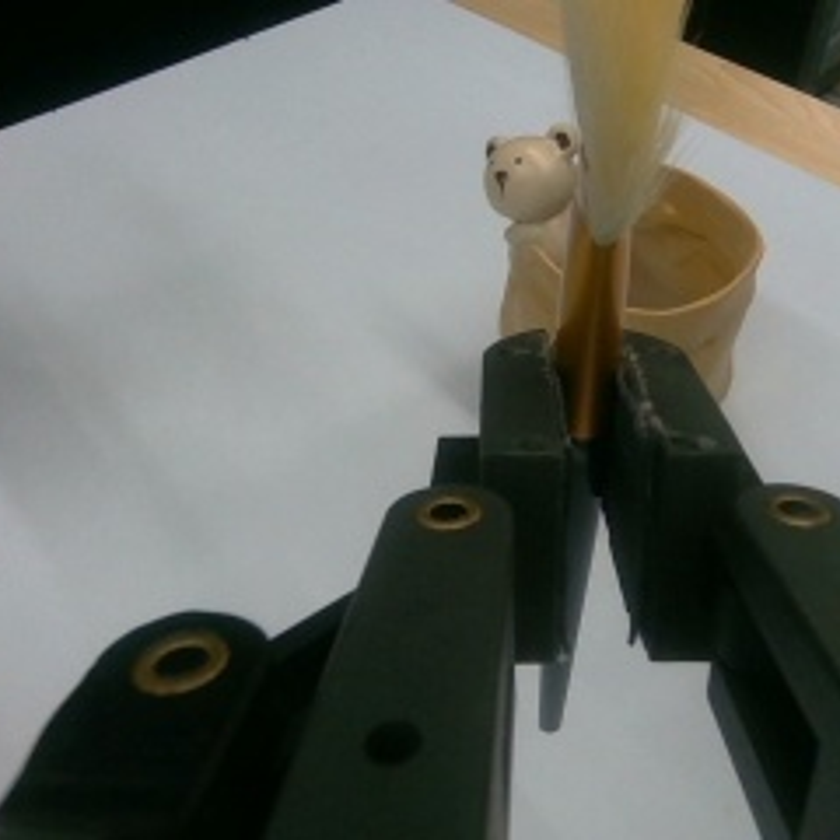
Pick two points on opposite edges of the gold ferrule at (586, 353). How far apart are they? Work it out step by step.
Physical size ≈ 2.5 cm
Endpoints: (575, 439), (600, 248)
Apparent size = √((600 − 575)² + (439 − 248)²) = 193 px
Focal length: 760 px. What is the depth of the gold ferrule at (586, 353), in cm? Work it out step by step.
Depth = focal length × physical size / apparent size = 760 × 2.5 / 193 = 9.8 cm
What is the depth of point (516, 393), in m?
0.092
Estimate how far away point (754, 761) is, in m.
0.072
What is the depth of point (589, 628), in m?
0.234
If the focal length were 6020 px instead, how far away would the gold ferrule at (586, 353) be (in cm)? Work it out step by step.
Depth = focal length × physical size / apparent size = 6020 × 2.5 / 193 = 78.0 cm
